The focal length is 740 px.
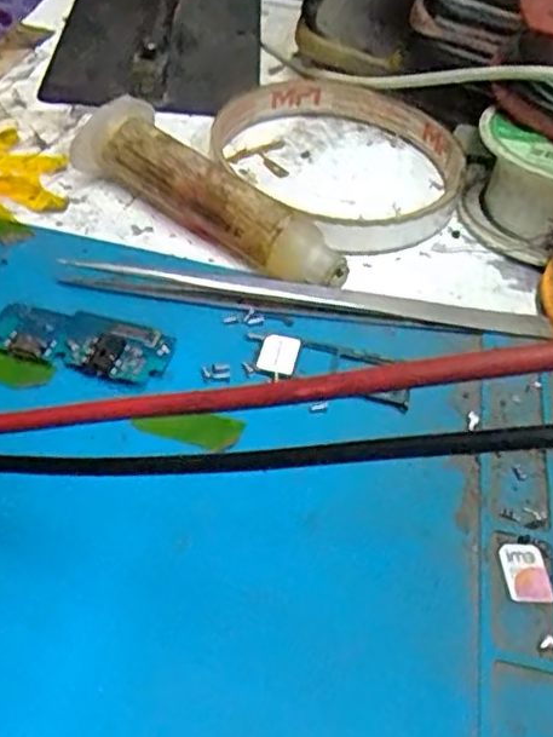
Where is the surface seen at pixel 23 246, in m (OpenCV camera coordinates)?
(-0.071, -0.034, 0.203)

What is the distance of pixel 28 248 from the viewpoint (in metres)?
0.20

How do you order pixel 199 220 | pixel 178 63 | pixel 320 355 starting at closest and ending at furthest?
pixel 320 355
pixel 199 220
pixel 178 63

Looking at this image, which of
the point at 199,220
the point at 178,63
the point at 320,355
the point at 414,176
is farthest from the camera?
the point at 178,63

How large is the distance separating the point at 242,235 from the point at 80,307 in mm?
49

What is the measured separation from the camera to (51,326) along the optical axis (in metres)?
0.18

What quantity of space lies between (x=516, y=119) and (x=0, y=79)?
0.18 metres

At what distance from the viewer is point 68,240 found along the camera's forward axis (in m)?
0.21

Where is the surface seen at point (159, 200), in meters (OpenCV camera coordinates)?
(-0.035, -0.050, 0.218)

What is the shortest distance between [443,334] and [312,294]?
36mm

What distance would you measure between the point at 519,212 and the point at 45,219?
0.463 ft

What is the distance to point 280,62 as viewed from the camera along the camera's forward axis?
302mm

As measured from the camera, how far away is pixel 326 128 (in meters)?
0.27

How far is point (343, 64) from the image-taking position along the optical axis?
27.4 centimetres

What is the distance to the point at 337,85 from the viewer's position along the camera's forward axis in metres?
0.27

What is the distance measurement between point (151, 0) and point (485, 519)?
26.8 centimetres

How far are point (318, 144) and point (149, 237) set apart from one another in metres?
0.08

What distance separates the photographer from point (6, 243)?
0.665ft

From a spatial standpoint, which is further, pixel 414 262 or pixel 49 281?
pixel 414 262

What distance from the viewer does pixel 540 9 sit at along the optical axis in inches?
9.46

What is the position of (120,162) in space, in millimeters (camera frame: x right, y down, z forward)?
(-47, -62, 219)

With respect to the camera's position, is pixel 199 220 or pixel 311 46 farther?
pixel 311 46
